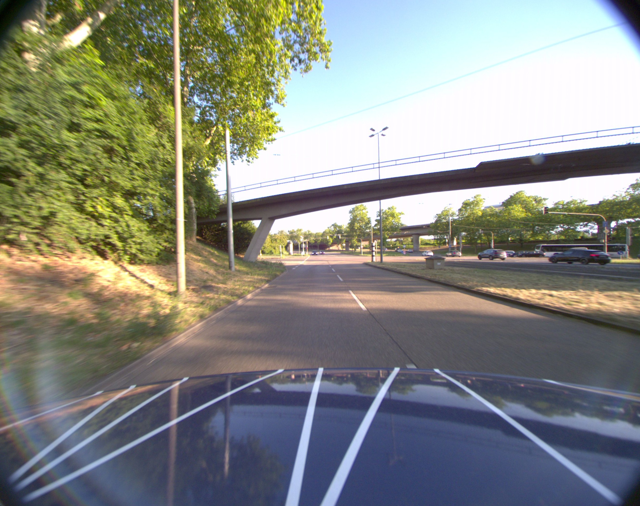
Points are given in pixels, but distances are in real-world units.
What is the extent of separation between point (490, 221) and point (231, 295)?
249 feet

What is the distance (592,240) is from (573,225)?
109 ft

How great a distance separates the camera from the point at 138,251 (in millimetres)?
7659

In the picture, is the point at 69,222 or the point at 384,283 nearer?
the point at 69,222

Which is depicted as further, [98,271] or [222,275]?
[222,275]

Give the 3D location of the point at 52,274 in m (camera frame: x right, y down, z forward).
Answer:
(-6.75, 0.49, 5.64)

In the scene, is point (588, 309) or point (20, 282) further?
point (588, 309)

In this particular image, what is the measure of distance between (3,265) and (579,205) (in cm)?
9729

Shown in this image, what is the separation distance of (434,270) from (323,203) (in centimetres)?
964

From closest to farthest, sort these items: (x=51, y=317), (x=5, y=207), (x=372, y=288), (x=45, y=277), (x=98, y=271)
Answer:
(x=51, y=317) < (x=5, y=207) < (x=45, y=277) < (x=98, y=271) < (x=372, y=288)

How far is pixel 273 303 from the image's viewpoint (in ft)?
24.7

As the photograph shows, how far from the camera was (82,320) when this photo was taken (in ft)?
14.7

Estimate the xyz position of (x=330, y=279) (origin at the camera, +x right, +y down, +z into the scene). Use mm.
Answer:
(572, 1498, 13911)

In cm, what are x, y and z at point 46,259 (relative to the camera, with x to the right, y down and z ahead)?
(-746, 12, 610)

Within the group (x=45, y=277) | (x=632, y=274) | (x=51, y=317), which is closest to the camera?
(x=51, y=317)

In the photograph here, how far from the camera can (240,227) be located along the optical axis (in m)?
22.2

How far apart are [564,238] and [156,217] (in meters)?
81.7

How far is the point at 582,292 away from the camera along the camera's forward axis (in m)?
7.61

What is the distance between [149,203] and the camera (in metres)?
7.56

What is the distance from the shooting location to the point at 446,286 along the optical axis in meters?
9.31

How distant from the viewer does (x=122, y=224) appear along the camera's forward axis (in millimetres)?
7319

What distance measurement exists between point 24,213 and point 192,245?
11.3m

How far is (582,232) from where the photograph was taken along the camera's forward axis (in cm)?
6004
